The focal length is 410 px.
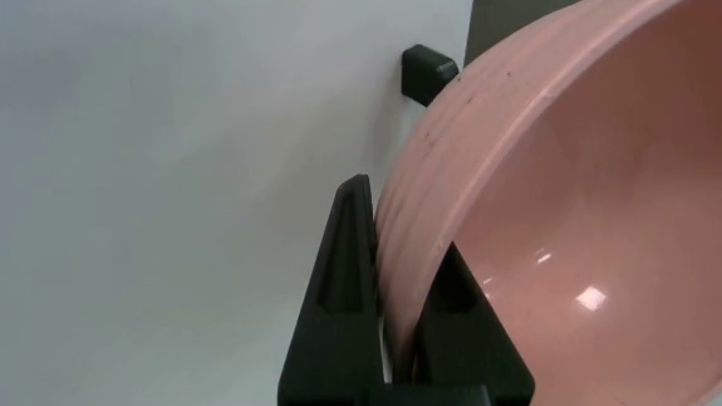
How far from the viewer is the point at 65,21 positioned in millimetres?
123

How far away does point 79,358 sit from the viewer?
184 millimetres

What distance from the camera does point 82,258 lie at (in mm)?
163

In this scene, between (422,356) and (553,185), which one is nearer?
(422,356)

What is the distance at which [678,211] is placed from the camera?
147 millimetres

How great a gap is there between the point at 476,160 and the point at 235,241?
0.169m

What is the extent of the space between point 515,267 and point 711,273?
64 millimetres

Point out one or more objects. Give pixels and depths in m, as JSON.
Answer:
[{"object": "bowl", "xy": [579, 224], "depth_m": 0.156}]

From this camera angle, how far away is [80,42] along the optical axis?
0.419ft

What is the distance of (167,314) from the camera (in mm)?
207

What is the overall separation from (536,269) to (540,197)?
29mm

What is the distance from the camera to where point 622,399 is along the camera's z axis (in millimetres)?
141

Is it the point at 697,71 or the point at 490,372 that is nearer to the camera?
the point at 490,372

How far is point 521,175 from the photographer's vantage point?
0.144 m

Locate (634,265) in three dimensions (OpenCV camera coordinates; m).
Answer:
(0.102, 0.023, 0.154)

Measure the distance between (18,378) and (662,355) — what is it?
0.255m

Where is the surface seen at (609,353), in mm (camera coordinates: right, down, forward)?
(91, 55, 149)
